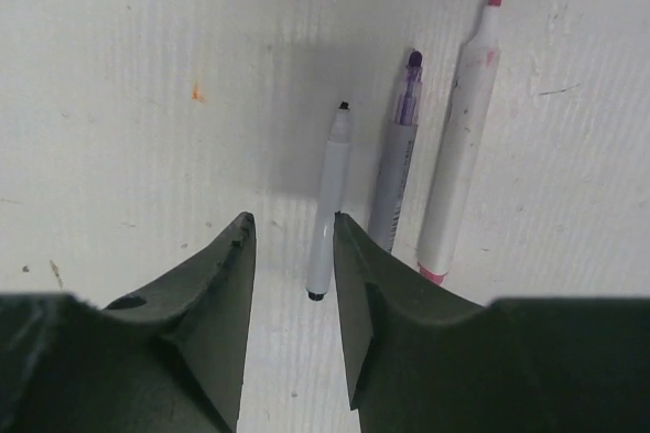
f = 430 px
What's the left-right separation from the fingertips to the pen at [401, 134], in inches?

Roughly 1.5 in to the right for the pen at [401, 134].

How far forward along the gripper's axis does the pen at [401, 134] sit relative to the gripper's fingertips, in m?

Around 0.028 m forward.

